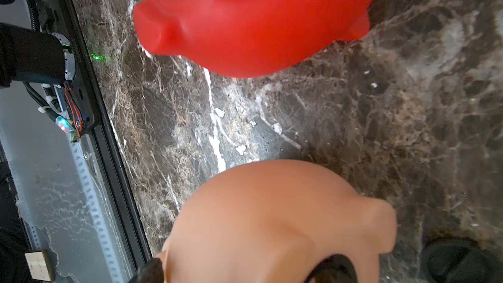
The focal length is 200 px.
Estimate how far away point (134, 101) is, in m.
0.252
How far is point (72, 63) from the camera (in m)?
0.281
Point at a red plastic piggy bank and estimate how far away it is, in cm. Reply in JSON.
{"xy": [247, 25], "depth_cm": 7.6}
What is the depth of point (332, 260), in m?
0.075
